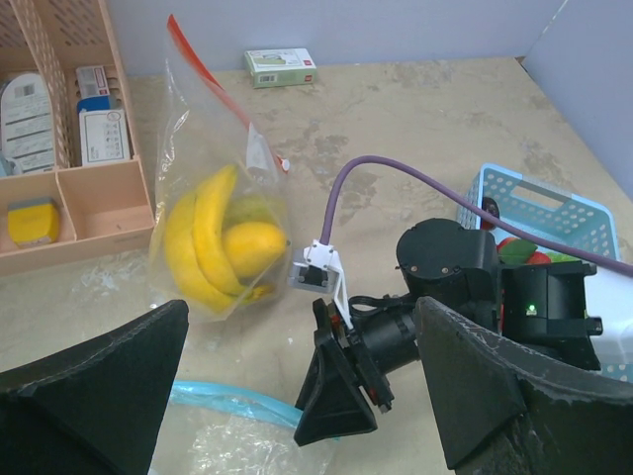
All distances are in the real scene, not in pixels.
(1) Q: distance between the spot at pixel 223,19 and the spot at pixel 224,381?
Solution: ~52.9 centimetres
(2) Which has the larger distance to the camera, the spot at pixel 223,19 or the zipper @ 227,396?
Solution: The spot at pixel 223,19
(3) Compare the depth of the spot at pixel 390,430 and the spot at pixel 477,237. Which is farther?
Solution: The spot at pixel 390,430
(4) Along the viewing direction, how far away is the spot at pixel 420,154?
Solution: ~65.6 centimetres
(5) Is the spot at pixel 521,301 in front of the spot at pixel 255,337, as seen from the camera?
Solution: Yes
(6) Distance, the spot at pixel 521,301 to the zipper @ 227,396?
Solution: ~30.6 centimetres
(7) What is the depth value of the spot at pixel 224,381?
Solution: ~42.0 centimetres
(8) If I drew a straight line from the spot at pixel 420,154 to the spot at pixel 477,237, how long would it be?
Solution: ~41.4 centimetres
